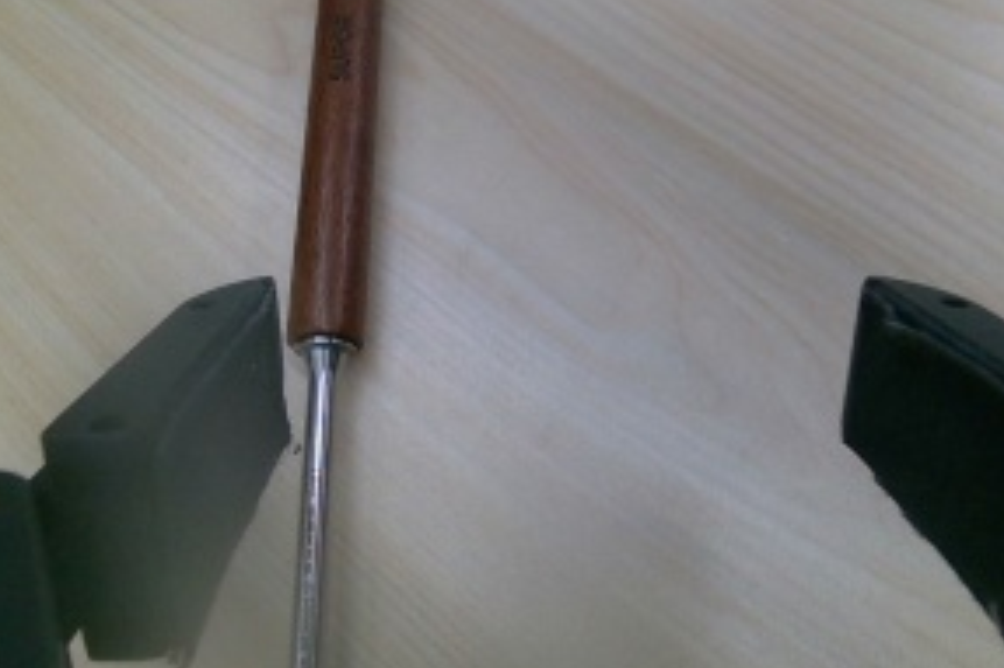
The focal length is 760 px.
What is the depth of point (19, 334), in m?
0.184
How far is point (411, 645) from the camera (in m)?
0.150
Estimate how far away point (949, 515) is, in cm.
8.1
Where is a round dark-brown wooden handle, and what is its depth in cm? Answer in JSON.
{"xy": [330, 278], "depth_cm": 16.7}
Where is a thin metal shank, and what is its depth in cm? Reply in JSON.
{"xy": [323, 351], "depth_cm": 16.4}
